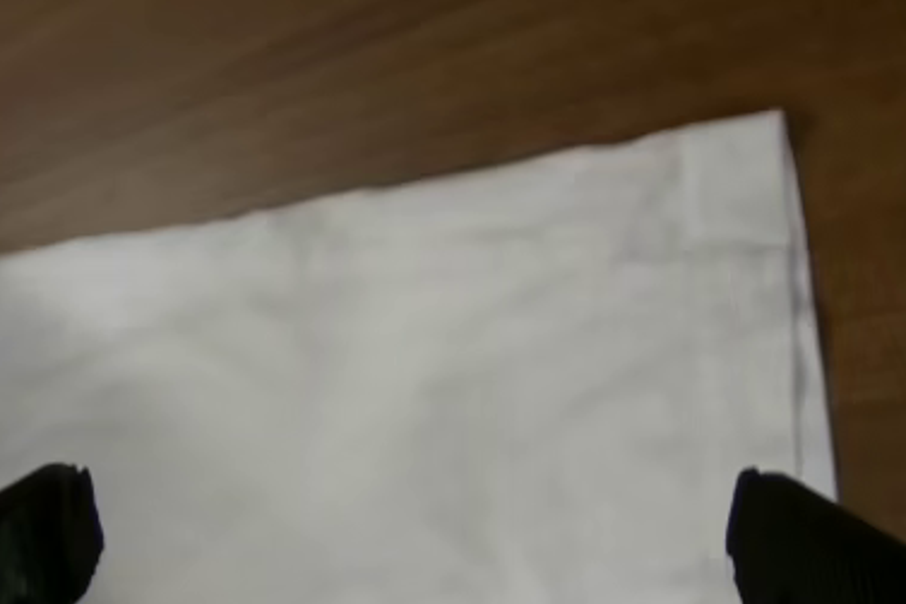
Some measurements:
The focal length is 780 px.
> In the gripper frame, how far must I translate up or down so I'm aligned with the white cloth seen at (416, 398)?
91mm down
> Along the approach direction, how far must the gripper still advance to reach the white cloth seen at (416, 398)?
About 140mm
